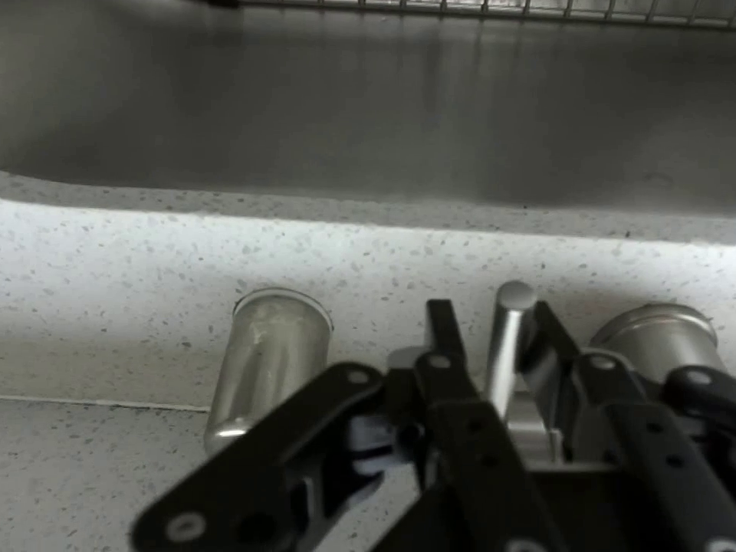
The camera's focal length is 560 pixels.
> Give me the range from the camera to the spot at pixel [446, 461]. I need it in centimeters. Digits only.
8.8
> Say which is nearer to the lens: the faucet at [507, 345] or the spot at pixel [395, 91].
faucet at [507, 345]
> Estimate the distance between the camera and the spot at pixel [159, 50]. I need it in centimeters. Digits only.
33.6
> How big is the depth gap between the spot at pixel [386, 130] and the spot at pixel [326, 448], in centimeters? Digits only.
17.9
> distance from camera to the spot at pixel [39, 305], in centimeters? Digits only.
26.0
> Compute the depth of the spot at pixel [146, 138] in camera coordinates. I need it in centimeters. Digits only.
27.0
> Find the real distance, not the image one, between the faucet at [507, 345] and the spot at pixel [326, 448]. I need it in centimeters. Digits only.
6.8
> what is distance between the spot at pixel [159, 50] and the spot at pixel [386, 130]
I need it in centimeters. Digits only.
15.6
